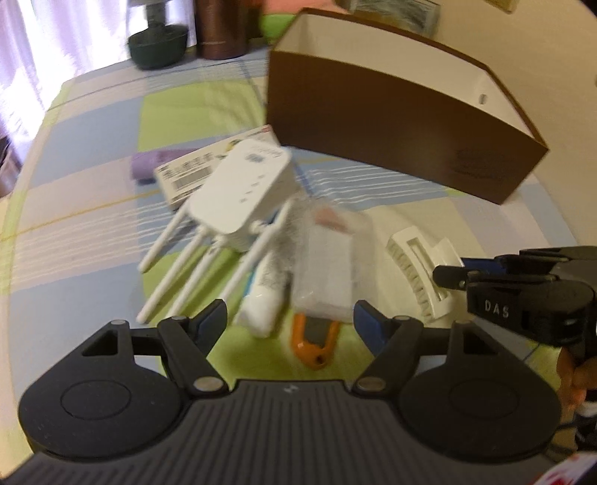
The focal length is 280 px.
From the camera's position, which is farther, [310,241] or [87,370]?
[310,241]

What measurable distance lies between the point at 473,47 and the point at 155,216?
0.680 meters

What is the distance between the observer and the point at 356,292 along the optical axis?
0.215 meters

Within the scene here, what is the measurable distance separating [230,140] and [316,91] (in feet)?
0.321

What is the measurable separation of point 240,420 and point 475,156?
1.107 ft

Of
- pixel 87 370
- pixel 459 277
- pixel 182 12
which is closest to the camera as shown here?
pixel 87 370

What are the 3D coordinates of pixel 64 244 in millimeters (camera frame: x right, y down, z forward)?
(-233, 6, 219)

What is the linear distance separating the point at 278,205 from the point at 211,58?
0.393 meters

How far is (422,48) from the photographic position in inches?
13.88

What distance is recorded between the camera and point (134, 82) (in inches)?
14.89

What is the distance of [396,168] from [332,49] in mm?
266

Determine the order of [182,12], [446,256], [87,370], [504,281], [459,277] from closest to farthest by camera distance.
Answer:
[87,370], [504,281], [459,277], [446,256], [182,12]

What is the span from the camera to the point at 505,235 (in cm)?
28.6

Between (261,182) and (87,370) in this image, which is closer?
(87,370)

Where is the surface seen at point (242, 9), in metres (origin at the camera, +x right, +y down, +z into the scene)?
(-0.085, -0.413, 0.371)

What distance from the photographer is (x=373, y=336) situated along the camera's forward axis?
0.370ft

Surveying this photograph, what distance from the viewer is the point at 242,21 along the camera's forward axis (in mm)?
390

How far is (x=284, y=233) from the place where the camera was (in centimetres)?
22.9

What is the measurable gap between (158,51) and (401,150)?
1.415 feet

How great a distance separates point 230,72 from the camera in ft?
1.332

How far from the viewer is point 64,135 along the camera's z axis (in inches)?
11.77

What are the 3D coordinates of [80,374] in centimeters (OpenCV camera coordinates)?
(-5.6, 3.6, 5.2)
